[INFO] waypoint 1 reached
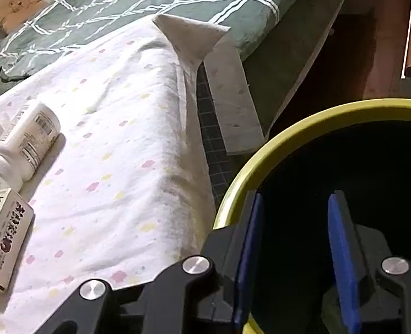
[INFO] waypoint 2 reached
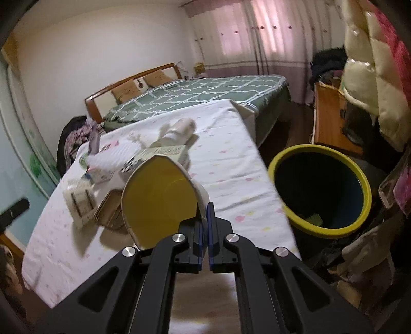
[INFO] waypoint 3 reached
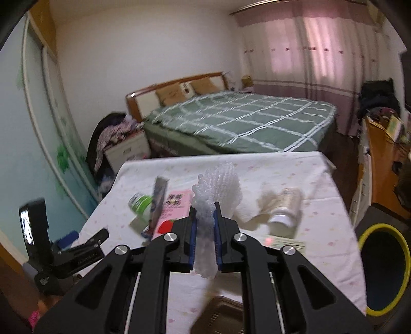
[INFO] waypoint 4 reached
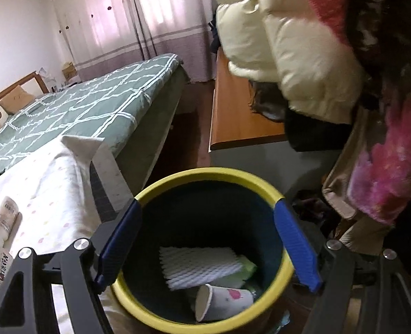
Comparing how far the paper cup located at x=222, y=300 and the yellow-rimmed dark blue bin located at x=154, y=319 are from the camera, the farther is the paper cup.
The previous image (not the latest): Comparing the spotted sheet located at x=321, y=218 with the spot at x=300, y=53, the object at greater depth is the spot at x=300, y=53.
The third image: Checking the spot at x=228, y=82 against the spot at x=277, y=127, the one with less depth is the spot at x=277, y=127.
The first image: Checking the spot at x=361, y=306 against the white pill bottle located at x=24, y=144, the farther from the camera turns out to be the white pill bottle located at x=24, y=144.
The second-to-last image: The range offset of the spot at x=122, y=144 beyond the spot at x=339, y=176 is 52.3 cm.
